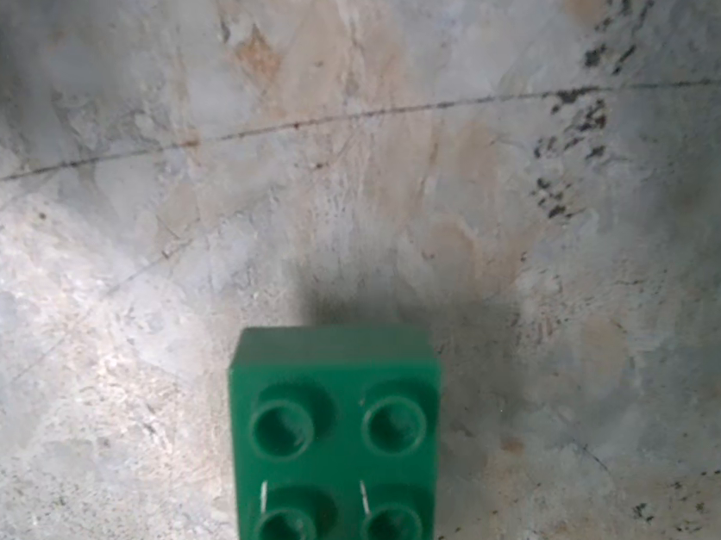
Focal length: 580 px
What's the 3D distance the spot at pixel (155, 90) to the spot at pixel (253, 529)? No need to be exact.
approximately 0.07 meters
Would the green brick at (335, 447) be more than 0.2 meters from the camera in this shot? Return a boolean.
false
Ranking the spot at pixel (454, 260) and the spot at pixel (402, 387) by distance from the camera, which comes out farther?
the spot at pixel (454, 260)
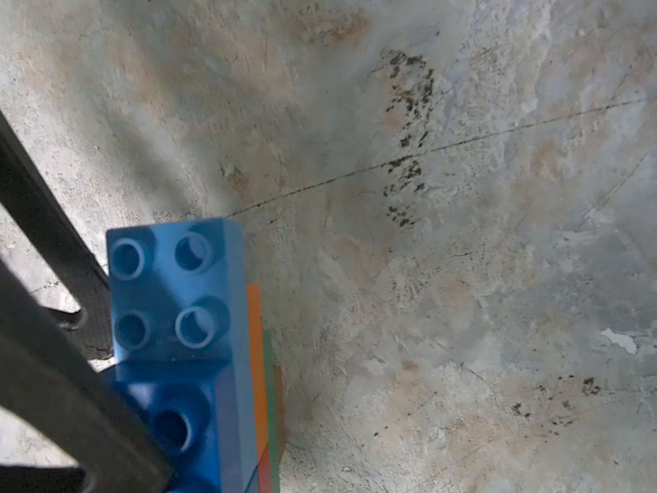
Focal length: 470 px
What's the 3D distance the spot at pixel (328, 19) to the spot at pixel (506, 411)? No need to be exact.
approximately 0.15 meters
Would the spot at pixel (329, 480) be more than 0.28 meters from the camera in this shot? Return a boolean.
false
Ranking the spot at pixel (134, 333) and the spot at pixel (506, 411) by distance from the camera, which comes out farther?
the spot at pixel (506, 411)
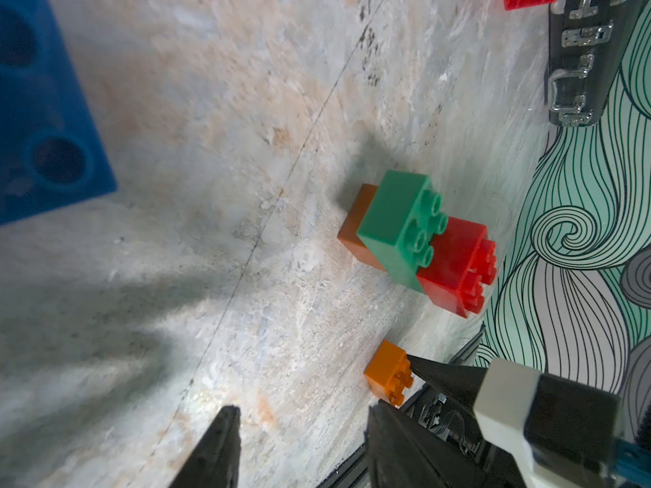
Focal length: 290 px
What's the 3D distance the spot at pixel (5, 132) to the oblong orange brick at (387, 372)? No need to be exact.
approximately 0.23 meters
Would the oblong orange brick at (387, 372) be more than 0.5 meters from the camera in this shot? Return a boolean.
false
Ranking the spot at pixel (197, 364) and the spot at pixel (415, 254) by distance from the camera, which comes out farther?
the spot at pixel (415, 254)
